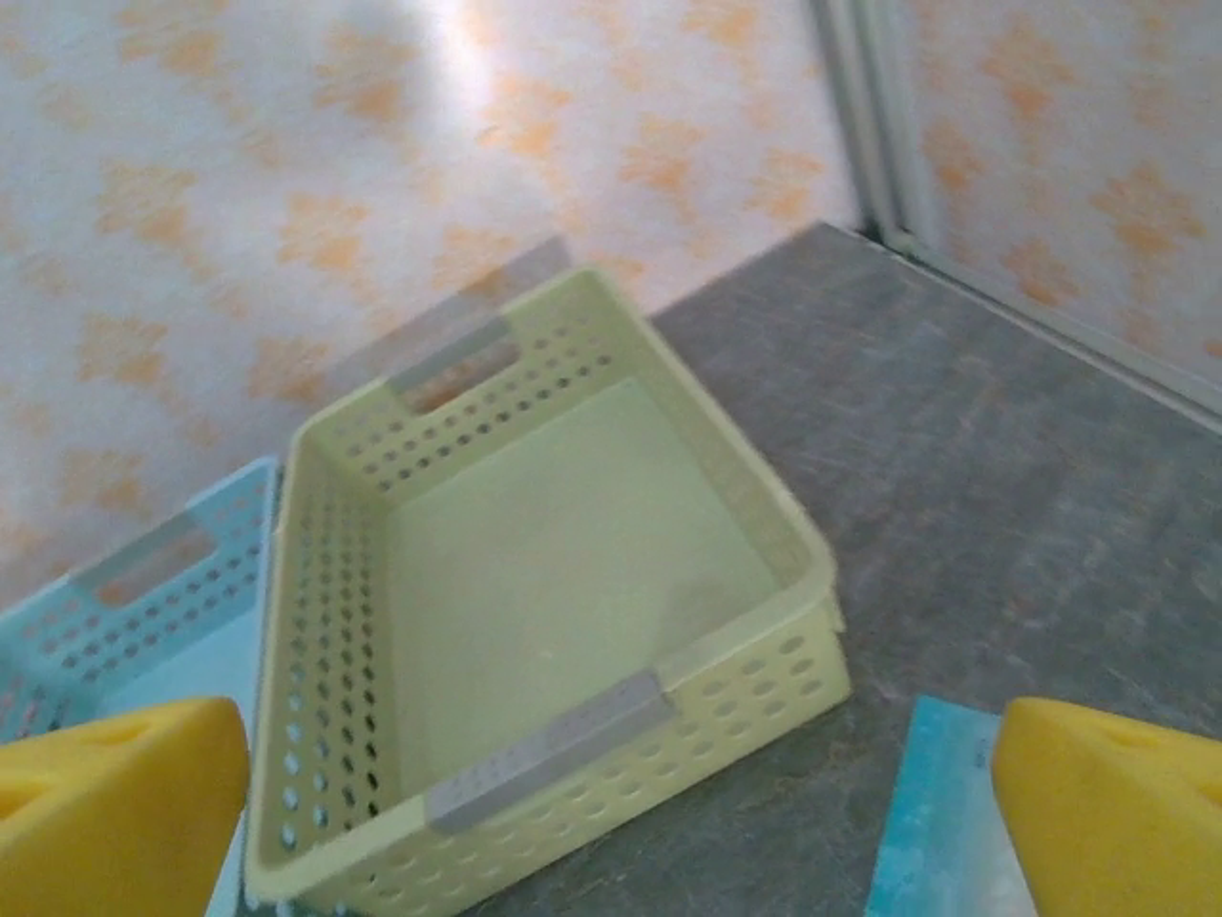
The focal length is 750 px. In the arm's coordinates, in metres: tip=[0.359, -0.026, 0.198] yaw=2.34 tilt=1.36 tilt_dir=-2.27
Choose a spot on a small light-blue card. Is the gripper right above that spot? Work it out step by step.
Small light-blue card: pixel (946, 824)
Going straight down, the gripper lands: below the image
Offset right in the image ≈ 0.029 m
Offset up in the image ≈ 0.056 m
Image right, in the arm's axes = (cos(yaw), sin(yaw)) = (cos(2.34), sin(2.34)) = (-0.696, 0.718)
Image up, in the arm's axes = (-sin(yaw), cos(yaw)) = (-0.718, -0.696)
Move = offset right × image right + offset up × image up = 0.029 × (-0.696, 0.718) + 0.056 × (-0.718, -0.696) = (-0.060, -0.018) m
Goal = tip + move = (0.359, -0.026) + (-0.060, -0.018) = (0.299, -0.044) m
Length of the move = √((-0.060)² + (-0.018)²) = 0.063 m
Lined up (within 0.02 m)? 0.063 ≥ 0.02, so no
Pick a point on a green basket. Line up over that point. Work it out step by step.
Green basket: pixel (755, 480)
Going straight down, the gripper lands: below the image
Offset right in the image ≈ 0.005 m
Offset up in the image ≈ 0.151 m
Image right, in the arm's axes = (cos(yaw), sin(yaw)) = (cos(2.34), sin(2.34)) = (-0.696, 0.718)
Image up, in the arm's axes = (-sin(yaw), cos(yaw)) = (-0.718, -0.696)
Move = offset right × image right + offset up × image up = 0.005 × (-0.696, 0.718) + 0.151 × (-0.718, -0.696) = (-0.112, -0.102) m
Goal = tip + move = (0.359, -0.026) + (-0.112, -0.102) = (0.247, -0.128) m
Length of the move = √((-0.112)² + (-0.102)²) = 0.151 m
Lined up already (within 0.02 m)? 0.151 ≥ 0.02, so no
